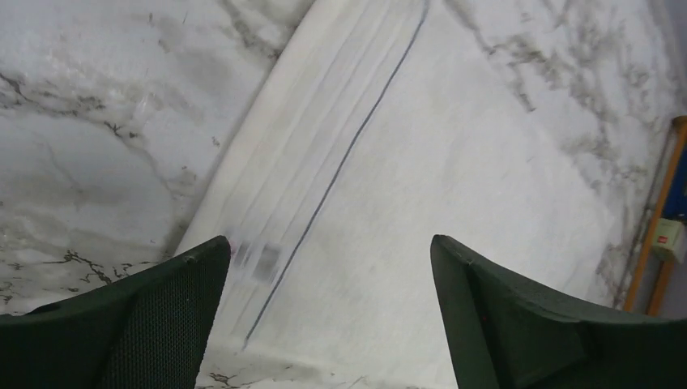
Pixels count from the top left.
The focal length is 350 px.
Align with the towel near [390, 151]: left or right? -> Right
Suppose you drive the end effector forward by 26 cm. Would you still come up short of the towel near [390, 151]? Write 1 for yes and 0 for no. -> 0
